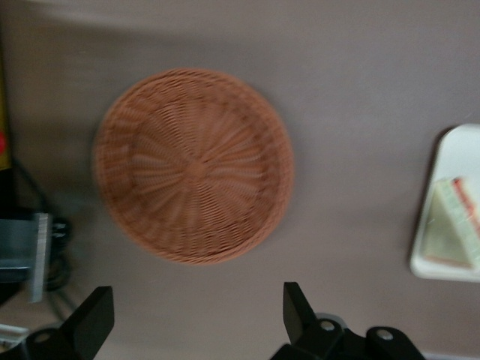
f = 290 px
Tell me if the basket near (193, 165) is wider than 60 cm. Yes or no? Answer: no
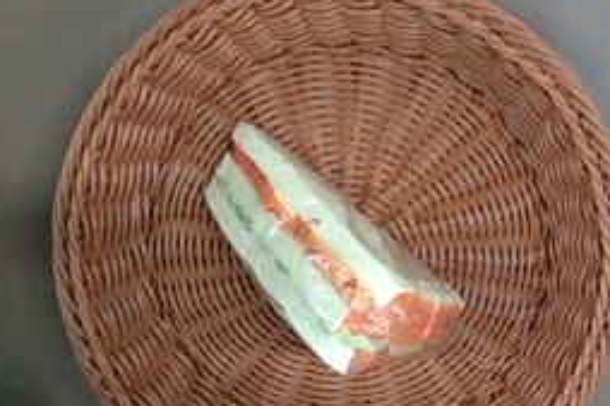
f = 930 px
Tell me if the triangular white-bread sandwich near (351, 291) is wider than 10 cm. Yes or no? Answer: no
